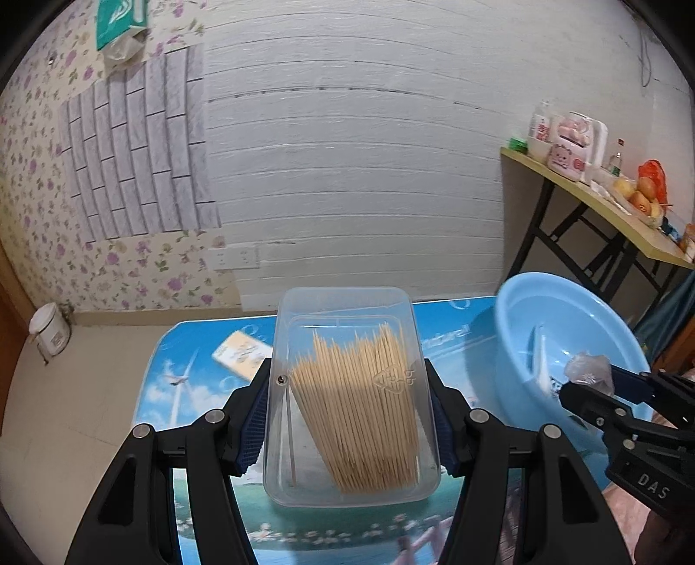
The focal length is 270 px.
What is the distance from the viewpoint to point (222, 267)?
2.842 feet

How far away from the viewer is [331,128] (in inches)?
24.17

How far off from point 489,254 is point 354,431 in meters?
1.050

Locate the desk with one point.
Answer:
(209,347)

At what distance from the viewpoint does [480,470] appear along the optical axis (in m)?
0.051

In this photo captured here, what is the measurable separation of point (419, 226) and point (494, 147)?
0.382 meters

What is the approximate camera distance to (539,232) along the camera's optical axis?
0.726 meters

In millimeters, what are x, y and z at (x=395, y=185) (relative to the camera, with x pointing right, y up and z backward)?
(147, 327, -745)

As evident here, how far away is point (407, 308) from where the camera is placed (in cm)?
14.7

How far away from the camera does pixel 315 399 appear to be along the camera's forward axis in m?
0.104

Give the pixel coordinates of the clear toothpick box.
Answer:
(351,391)

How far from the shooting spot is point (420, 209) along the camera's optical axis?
0.806m

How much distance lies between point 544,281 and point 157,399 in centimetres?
50.5

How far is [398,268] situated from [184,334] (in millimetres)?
775

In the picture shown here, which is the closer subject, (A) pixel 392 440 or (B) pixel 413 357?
(A) pixel 392 440

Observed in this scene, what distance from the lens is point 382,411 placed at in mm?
100

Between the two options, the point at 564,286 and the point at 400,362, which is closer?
the point at 400,362

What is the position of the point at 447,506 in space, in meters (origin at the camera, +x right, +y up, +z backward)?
(0.089, -0.188, -0.169)
